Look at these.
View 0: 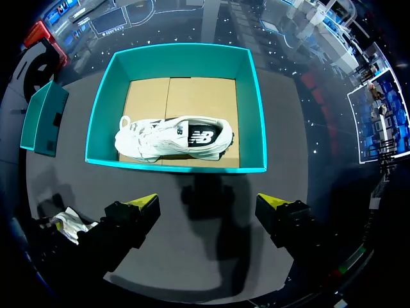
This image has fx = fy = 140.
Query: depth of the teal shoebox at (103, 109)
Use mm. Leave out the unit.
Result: 253
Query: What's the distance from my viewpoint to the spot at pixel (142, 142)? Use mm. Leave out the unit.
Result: 271
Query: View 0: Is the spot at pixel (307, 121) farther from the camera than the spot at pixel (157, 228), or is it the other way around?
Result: spot at pixel (307, 121)
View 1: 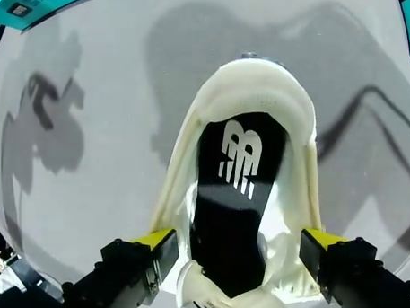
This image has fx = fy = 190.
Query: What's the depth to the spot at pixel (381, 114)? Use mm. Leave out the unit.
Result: 153
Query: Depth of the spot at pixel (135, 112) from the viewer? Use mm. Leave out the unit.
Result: 192
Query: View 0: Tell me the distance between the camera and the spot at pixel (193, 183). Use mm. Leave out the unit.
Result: 351
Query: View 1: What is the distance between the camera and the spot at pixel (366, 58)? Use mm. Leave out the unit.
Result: 145
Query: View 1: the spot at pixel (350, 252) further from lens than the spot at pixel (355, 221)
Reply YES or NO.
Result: NO
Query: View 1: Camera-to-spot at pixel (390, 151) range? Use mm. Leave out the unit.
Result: 157
